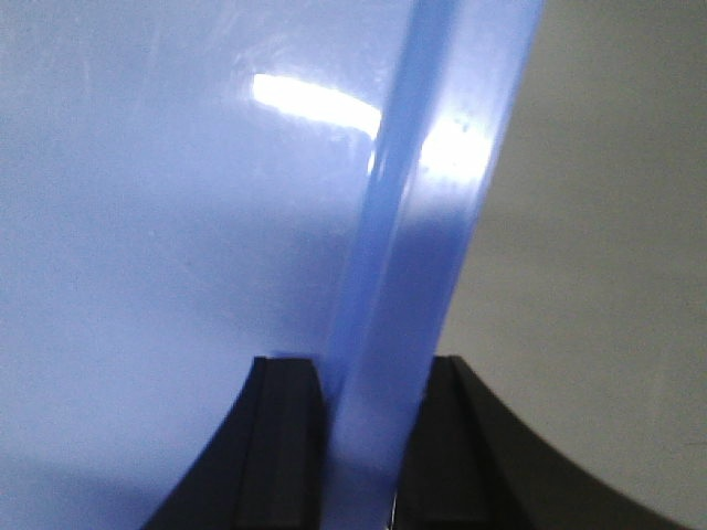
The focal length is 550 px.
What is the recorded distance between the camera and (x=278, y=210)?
0.13 m

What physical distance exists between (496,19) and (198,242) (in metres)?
0.09

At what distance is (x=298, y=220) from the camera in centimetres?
13.3

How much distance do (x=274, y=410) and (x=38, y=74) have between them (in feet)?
0.33

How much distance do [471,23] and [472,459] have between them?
6.5 centimetres

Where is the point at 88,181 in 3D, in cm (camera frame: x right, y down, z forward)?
(-6.4, -1.6, 13.4)

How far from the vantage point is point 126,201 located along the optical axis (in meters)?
0.13

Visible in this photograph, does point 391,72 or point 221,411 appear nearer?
point 391,72

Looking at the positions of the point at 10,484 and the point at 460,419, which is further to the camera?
the point at 10,484

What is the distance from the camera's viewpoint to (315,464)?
8.6cm

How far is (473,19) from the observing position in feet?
0.27

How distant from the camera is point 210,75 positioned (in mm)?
127

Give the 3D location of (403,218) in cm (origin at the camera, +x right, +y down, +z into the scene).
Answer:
(0.8, -0.5, 9.0)

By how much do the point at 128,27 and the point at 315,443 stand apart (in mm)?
101

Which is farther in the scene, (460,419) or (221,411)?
(221,411)

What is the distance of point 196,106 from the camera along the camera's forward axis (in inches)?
5.07

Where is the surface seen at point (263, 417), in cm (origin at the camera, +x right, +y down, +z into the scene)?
(-1.4, 2.8, 8.8)

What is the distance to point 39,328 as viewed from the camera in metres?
0.14

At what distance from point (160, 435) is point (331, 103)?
9.8 centimetres

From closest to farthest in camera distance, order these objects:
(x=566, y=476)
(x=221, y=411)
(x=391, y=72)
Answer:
(x=566, y=476), (x=391, y=72), (x=221, y=411)

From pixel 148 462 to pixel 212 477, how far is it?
0.284 feet

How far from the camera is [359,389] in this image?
0.09 m

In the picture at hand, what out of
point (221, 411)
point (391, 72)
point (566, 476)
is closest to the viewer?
point (566, 476)
